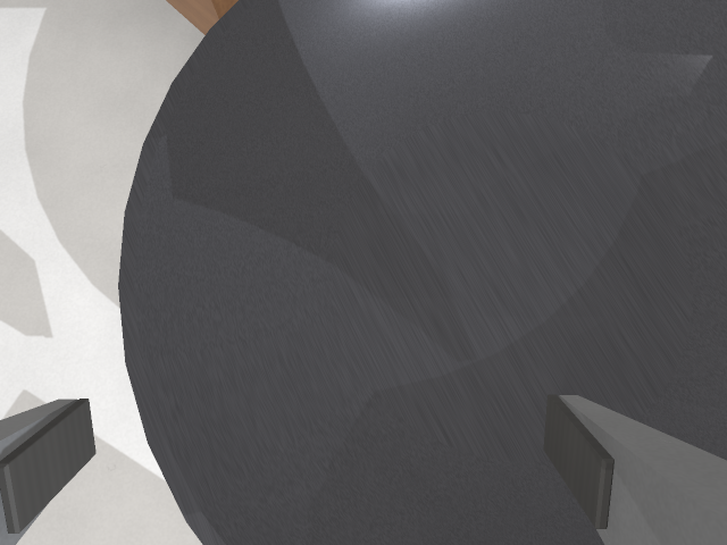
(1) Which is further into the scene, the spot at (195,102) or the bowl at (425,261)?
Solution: The bowl at (425,261).
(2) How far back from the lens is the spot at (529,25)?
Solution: 13.0 cm.
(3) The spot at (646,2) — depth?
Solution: 12.2 cm.
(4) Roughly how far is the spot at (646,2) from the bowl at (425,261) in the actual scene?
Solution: 8.8 cm.
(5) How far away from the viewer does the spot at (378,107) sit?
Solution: 13.2 cm.
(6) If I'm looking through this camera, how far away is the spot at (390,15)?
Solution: 12.5 cm.
